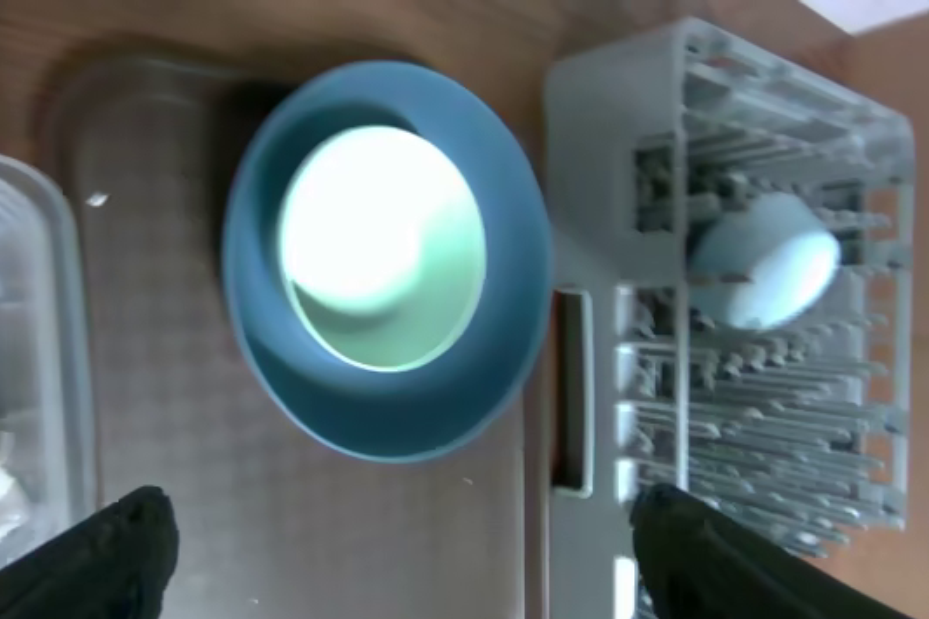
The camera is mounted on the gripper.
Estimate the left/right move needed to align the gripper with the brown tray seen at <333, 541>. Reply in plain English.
The sideways correction needed to align the end effector with the brown tray seen at <333, 541> is 4 centimeters to the left.
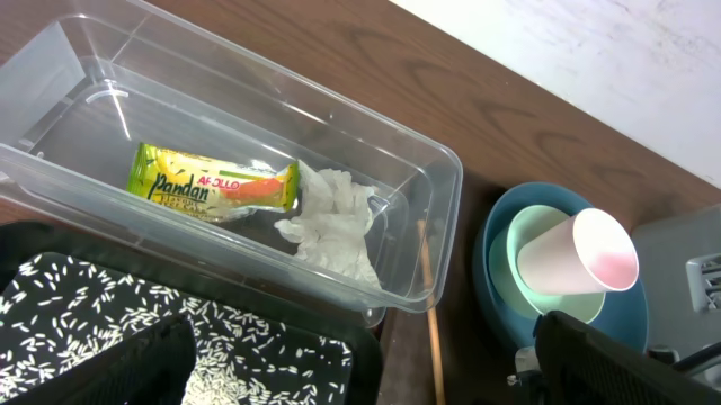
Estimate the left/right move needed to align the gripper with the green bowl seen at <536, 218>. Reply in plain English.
The sideways correction needed to align the end effector with the green bowl seen at <536, 218> is 18 centimeters to the right.
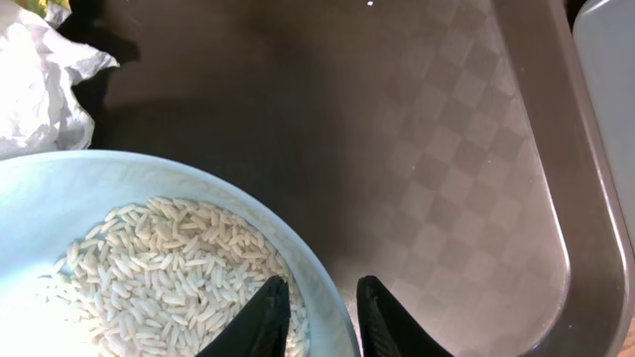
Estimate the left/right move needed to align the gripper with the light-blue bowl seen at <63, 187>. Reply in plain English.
The sideways correction needed to align the end effector with the light-blue bowl seen at <63, 187> is 7 centimeters to the left.
